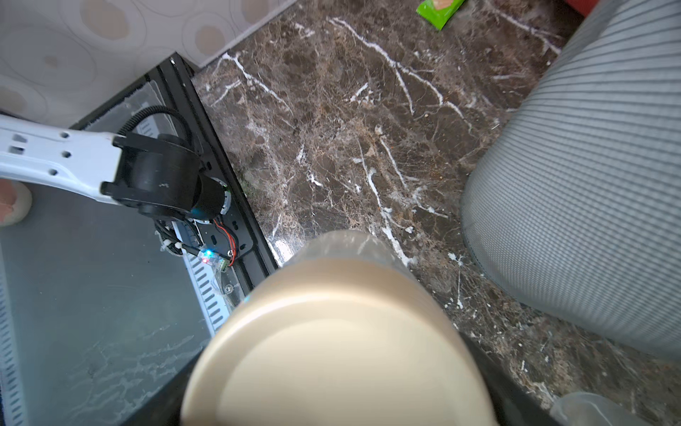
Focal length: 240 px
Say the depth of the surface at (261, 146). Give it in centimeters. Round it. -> 40
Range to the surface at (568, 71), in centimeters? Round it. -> 14
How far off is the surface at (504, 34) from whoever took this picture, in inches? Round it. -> 14
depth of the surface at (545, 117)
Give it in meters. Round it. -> 0.15
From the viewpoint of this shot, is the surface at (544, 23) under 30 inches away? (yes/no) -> Yes
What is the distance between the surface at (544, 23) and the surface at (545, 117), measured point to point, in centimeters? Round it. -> 34
